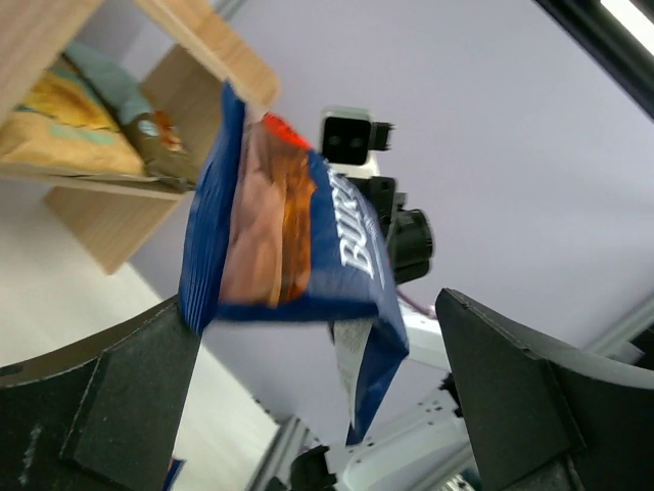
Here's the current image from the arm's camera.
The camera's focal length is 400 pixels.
[INFO] depth offset the spot at <117, 316> relative to the spot at <48, 124>: 0.285m
[INFO] depth offset the spot at <427, 115> relative to the spot at <602, 386>: 0.739m
[INFO] depth of the spot at <624, 171>: 0.764m
[INFO] the spot at <135, 225> range from camera: 0.735m
[INFO] viewer distance to the spot at <173, 75>: 0.704m
